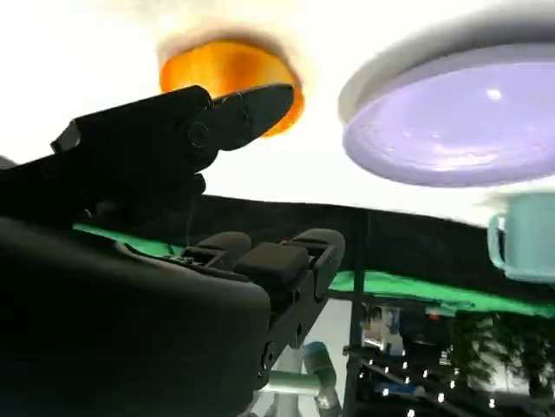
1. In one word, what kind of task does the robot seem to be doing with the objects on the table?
Grasping
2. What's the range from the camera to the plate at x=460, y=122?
26.7 cm
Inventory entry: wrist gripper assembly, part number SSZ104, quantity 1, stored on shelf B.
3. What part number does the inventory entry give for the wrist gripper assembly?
The part number given is SSZ104.
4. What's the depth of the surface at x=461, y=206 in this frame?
47.5 cm
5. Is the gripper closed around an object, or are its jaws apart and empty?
The gripper's jaws are apart and empty.
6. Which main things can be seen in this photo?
A black gripper, an orange object, a light purple plate, a pale blue-green mug, a white surface and part of a robot arm are in view.
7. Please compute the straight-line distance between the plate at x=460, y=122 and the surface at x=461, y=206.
24.5 cm
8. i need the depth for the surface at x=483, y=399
382.4 cm
